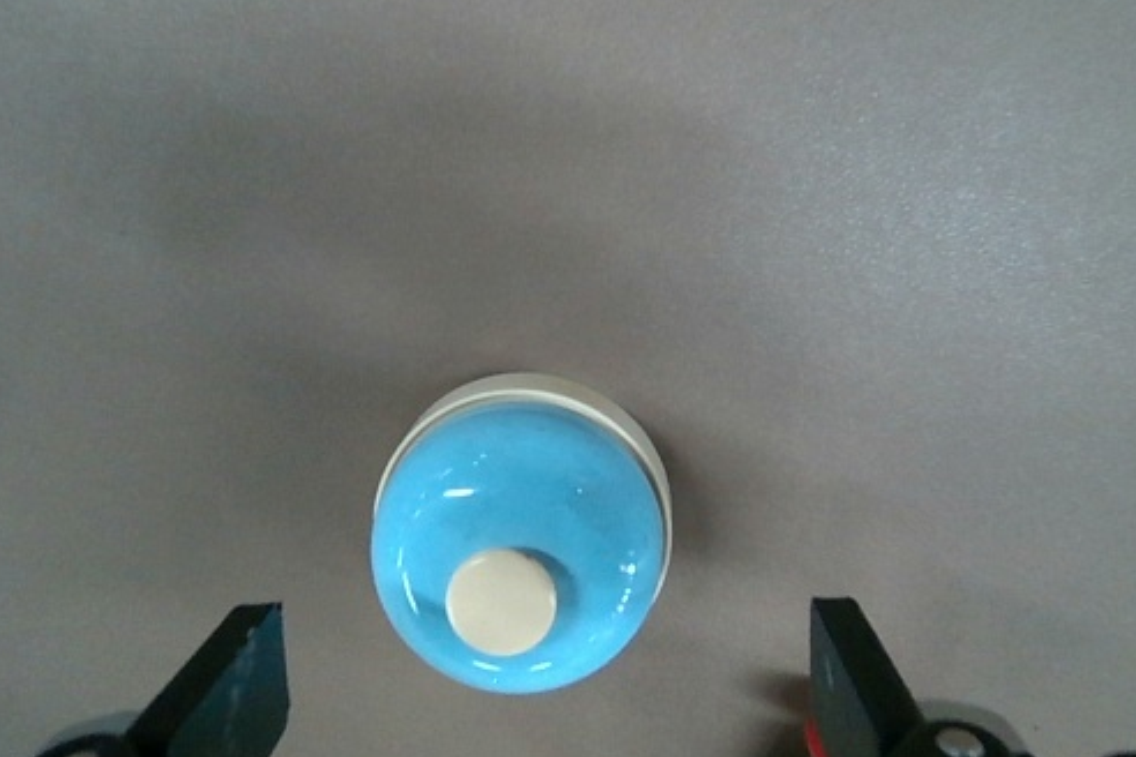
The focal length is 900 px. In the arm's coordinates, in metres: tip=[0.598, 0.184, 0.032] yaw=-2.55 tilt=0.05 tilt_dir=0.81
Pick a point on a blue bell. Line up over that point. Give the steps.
Blue bell: pixel (522, 531)
Spot straight below the gripper: (547, 617)
Error right in the picture ≈ -0.004 m
Error up in the picture ≈ 0.018 m
Picture right, in the arm's axes = (cos(yaw), sin(yaw)) = (cos(-2.55), sin(-2.55)) = (-0.830, -0.558)
Picture up, in the arm's axes = (-sin(yaw), cos(yaw)) = (0.558, -0.830)
Move = error right · picture right + error up · picture up = -0.004 · (-0.830, -0.558) + 0.018 · (0.558, -0.830) = (0.013, -0.013) m
Target = tip + move = (0.598, 0.184) + (0.013, -0.013) = (0.611, 0.171) m
Length of the move = √(0.013² + (-0.013)²) = 0.018 m
Lined up to begin with (within 0.02 m)? 0.018 < 0.02, so yes
